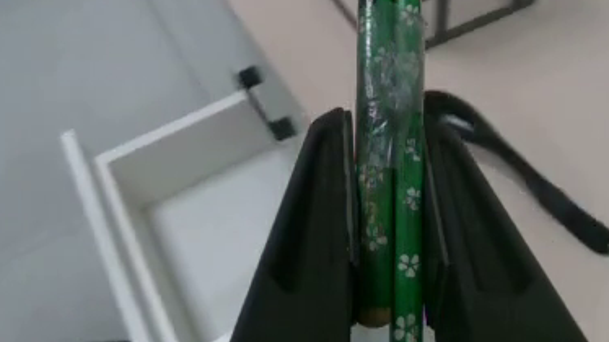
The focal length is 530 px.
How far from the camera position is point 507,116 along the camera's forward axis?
16.74 inches

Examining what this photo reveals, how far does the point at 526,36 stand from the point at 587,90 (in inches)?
2.94

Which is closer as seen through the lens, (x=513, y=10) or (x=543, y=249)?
(x=543, y=249)

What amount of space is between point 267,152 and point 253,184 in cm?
6.0

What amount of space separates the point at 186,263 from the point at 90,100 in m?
0.881

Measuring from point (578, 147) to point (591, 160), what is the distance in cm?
1.4

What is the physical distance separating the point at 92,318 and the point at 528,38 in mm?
1097

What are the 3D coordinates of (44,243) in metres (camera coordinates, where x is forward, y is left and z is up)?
(1.324, 0.617, -0.171)

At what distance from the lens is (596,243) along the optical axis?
1.150ft

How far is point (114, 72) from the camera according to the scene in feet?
5.137

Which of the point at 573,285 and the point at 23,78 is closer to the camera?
the point at 573,285

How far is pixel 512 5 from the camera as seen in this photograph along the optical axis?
481 mm

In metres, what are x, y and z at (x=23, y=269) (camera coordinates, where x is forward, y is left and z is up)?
(1.299, 0.652, -0.228)

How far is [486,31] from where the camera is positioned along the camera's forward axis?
0.476 meters

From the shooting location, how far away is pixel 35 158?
4.747ft

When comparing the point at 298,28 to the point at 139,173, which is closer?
the point at 298,28

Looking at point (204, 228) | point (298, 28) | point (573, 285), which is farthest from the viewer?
point (204, 228)

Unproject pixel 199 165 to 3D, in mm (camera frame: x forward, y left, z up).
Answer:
(827, 159, 10)

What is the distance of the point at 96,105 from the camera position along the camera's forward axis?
59.57 inches

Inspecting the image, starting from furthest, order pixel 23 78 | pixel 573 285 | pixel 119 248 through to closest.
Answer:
pixel 23 78 > pixel 119 248 > pixel 573 285

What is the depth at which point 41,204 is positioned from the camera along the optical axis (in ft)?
4.519

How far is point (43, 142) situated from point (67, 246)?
1.089 ft

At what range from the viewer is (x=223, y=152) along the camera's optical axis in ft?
2.721
